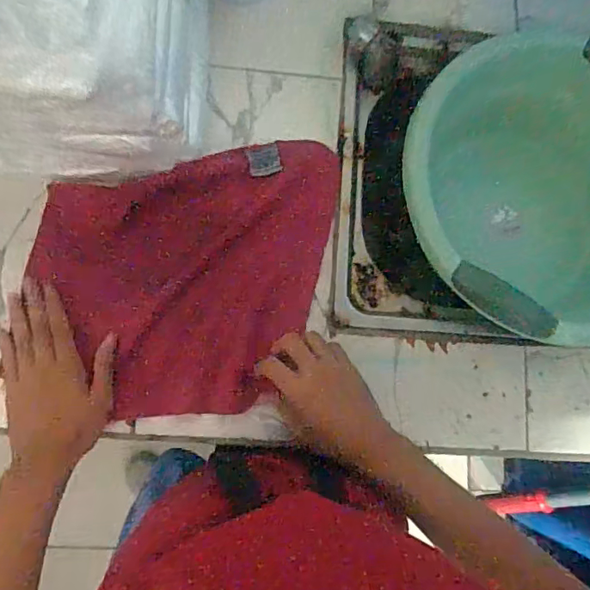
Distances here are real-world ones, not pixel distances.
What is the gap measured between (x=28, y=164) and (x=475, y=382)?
0.490 m

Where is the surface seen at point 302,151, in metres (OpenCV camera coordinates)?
(0.008, -0.155, 0.550)

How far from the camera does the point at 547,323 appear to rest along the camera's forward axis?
0.509m

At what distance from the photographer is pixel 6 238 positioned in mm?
509

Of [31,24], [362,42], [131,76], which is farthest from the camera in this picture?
[362,42]

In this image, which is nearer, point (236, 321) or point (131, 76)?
point (131, 76)

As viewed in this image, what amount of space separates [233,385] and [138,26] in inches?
12.88

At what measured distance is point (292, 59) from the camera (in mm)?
576

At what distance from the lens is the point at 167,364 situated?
0.511 metres

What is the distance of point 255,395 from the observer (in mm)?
513

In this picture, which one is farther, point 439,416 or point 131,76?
point 439,416

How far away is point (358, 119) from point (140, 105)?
26.4 cm

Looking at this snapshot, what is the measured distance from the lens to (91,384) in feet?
1.596

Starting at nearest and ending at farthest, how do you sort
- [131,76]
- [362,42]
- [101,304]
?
[131,76] → [101,304] → [362,42]

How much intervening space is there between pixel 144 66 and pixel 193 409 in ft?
1.027

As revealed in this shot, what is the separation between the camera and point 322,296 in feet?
1.745

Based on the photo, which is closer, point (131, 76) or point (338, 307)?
point (131, 76)

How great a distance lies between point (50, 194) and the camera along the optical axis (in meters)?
0.513

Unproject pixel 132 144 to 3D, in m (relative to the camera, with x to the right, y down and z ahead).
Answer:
(-0.149, -0.138, 0.466)

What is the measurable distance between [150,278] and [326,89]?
287 mm

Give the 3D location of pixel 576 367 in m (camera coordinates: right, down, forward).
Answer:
(0.298, 0.077, 0.535)

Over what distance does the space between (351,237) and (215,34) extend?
0.266 m

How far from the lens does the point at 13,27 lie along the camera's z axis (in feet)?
1.131
